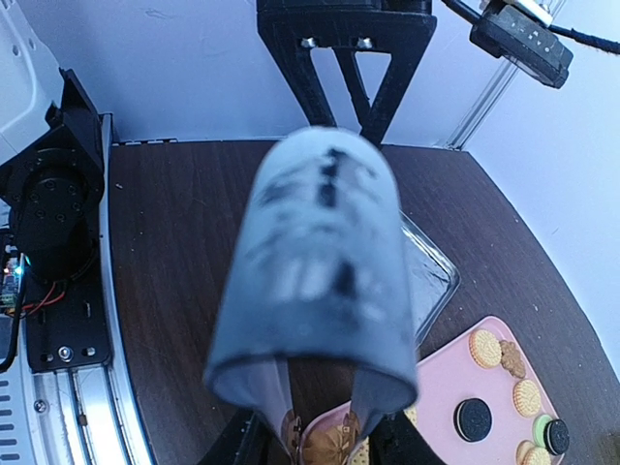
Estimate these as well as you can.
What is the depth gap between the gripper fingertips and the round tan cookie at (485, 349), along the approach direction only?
About 17.8 centimeters
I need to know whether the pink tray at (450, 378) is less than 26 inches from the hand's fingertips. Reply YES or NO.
YES
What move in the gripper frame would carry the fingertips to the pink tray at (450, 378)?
Right: 13.7 centimeters, down: 17.0 centimeters, forward: 14.6 centimeters
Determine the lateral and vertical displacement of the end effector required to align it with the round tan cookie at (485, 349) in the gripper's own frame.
Right: 19.1 centimeters, down: 16.5 centimeters
